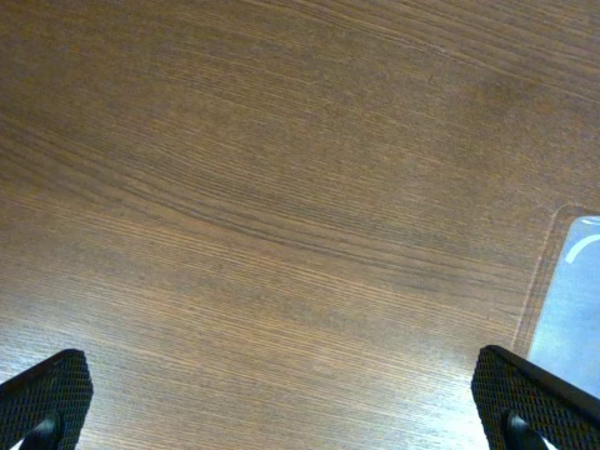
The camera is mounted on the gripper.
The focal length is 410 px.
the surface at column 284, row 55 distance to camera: 295 mm
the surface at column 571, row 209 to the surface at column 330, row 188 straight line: 186 mm
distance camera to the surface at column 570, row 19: 305 mm
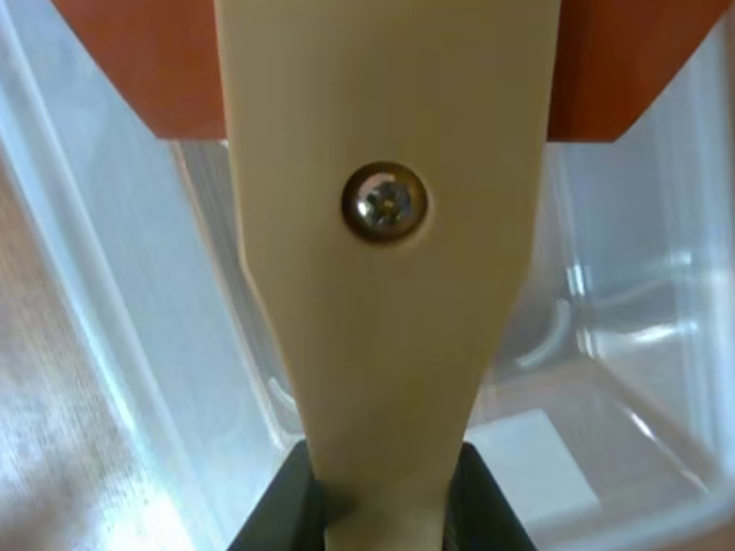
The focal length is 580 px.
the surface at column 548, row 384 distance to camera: 293 mm
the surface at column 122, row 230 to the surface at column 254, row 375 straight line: 90 mm
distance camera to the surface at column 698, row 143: 265 mm
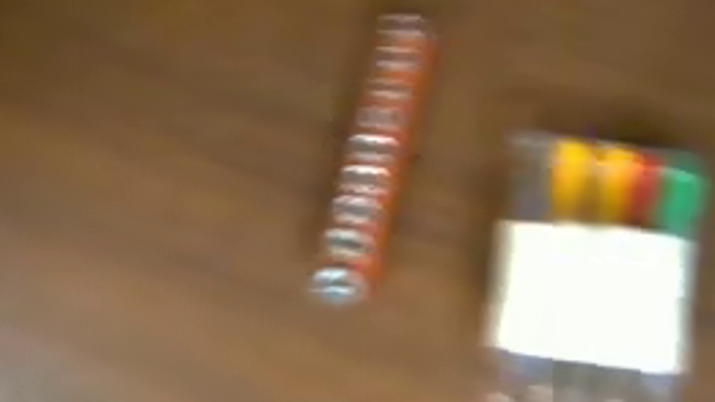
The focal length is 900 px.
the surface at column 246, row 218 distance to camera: 384 mm
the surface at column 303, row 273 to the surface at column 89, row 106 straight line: 120 mm
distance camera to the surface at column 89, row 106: 388 mm
